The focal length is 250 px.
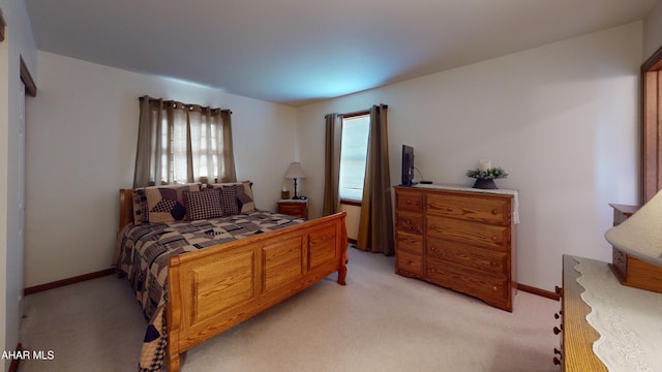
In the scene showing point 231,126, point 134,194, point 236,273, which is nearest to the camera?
point 236,273

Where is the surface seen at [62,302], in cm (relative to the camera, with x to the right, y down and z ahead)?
(-256, 111, 243)

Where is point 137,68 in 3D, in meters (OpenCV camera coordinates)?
(-2.30, -1.40, 3.03)

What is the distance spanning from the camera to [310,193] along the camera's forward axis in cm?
491

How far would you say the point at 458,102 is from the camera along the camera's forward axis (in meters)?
3.05

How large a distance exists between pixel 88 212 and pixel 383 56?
376 centimetres

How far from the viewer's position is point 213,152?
3861 millimetres

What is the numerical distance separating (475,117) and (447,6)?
56.3 inches

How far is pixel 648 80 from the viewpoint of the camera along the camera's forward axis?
6.63 feet

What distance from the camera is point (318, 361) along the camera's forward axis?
1718 mm

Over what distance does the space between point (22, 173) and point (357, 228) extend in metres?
3.81

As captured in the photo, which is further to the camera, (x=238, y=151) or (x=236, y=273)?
(x=238, y=151)

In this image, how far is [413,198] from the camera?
2863mm

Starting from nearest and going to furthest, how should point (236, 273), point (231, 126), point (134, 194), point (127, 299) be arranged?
point (236, 273) < point (127, 299) < point (134, 194) < point (231, 126)

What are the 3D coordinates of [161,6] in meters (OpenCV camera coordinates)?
(-1.24, -1.32, 1.87)

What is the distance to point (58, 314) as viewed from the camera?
2.22m

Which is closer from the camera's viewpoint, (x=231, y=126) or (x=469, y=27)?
(x=469, y=27)

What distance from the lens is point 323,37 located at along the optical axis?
2314 millimetres

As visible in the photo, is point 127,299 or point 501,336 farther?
point 127,299

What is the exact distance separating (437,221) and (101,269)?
153 inches

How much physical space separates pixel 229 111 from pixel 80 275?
108 inches

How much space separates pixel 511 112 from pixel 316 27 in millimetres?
2174

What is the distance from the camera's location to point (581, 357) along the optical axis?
719 millimetres
